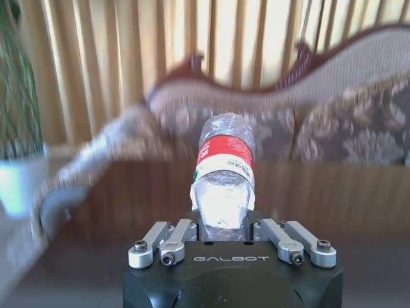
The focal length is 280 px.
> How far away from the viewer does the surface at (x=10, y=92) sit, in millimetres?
around 1393 millimetres
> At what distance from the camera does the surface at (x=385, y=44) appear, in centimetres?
around 141.7 centimetres
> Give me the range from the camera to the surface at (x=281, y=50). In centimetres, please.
around 193.9 centimetres
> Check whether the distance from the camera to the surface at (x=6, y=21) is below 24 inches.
no
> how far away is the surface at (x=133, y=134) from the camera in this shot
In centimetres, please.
around 116.8 centimetres
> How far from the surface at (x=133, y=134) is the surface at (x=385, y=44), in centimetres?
around 136.4 centimetres
